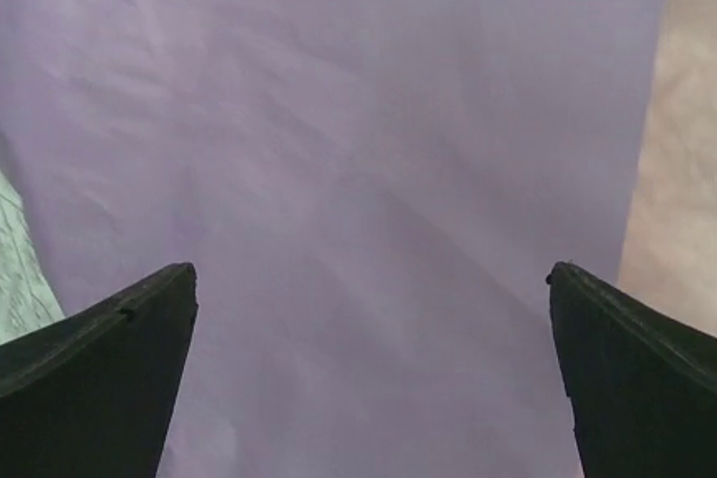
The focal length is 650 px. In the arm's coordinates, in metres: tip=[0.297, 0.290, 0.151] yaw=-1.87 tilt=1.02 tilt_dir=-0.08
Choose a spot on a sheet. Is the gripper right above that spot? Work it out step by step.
Sheet: at (373, 133)
Going straight down, the gripper lands at: (475, 274)
Offset right in the picture ≈ -0.036 m
Offset up in the picture ≈ 0.057 m
Picture right, in the arm's axes = (cos(yaw), sin(yaw)) = (cos(-1.87), sin(-1.87)) = (-0.295, -0.956)
Picture up, in the arm's axes = (-sin(yaw), cos(yaw)) = (0.956, -0.295)
Move = offset right × picture right + offset up × picture up = -0.036 × (-0.295, -0.956) + 0.057 × (0.956, -0.295) = (0.065, 0.018) m
New position = tip + move = (0.297, 0.290) + (0.065, 0.018) = (0.362, 0.308) m
Distance to move = √(0.065² + 0.018²) = 0.067 m
Lined up (within 0.02 m)? 0.067 ≥ 0.02, so no
